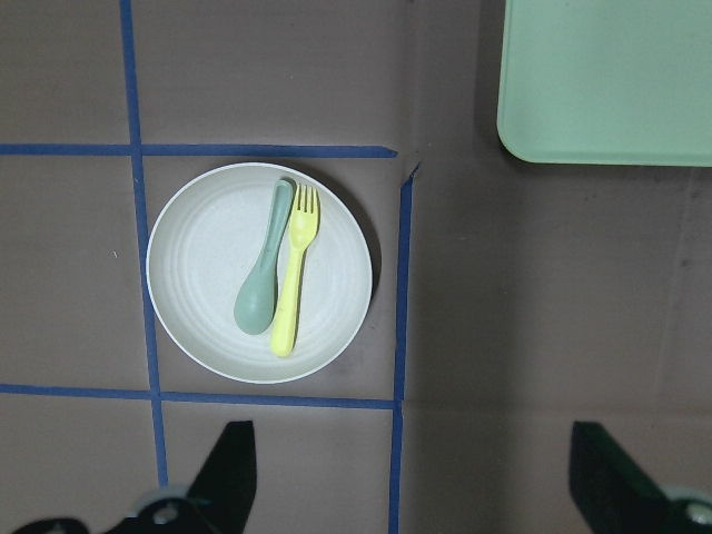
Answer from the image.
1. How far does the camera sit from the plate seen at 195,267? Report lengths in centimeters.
49.1 cm
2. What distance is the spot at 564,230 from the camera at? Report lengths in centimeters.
46.3 cm
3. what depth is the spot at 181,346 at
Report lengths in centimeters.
48.7 cm
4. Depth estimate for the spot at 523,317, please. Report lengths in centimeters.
48.4 cm
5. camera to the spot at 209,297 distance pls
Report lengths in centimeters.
49.8 cm
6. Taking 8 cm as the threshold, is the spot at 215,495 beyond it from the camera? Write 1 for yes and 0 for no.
1
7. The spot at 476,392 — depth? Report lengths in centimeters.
50.5 cm
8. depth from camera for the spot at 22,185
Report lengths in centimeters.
48.2 cm
